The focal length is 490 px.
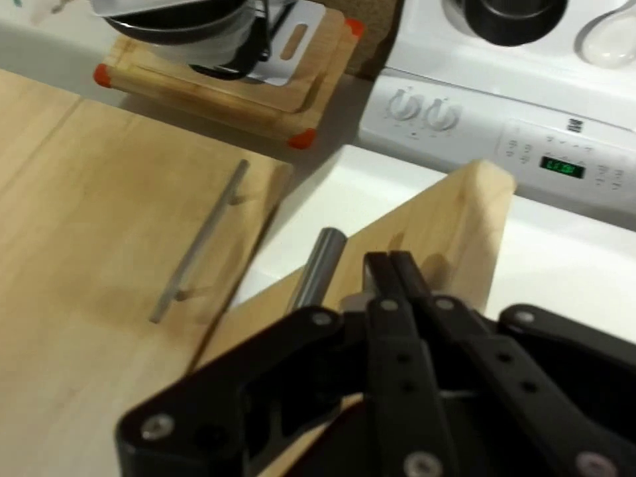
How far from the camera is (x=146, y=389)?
466 mm

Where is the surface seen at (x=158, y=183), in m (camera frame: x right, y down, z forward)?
(-0.191, -0.066, 0.576)

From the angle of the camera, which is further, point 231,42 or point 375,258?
point 231,42

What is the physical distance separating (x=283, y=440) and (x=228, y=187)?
1.557ft

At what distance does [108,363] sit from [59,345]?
0.181 feet

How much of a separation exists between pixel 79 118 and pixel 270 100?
360mm

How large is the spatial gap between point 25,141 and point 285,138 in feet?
1.377

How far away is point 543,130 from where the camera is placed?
36.05 inches

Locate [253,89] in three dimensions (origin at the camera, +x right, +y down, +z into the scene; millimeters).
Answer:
(-119, -275, 893)

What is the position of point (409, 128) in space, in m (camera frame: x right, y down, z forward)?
(0.172, -0.207, 0.924)

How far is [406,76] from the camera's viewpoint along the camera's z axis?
3.194 ft

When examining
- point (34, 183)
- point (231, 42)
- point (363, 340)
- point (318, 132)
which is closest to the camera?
point (363, 340)

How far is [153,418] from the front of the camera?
0.284ft

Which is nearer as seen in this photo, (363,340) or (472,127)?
(363,340)

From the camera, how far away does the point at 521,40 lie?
86.9 cm

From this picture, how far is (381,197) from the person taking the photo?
1.440ft

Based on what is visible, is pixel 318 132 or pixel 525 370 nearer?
pixel 525 370

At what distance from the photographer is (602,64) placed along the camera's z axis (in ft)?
3.052

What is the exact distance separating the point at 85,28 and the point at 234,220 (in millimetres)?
857

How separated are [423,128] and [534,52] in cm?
28.1

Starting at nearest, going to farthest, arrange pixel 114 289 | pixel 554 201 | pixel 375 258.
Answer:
pixel 375 258 → pixel 114 289 → pixel 554 201

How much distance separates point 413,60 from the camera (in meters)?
1.006

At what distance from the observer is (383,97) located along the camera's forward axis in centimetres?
94.4
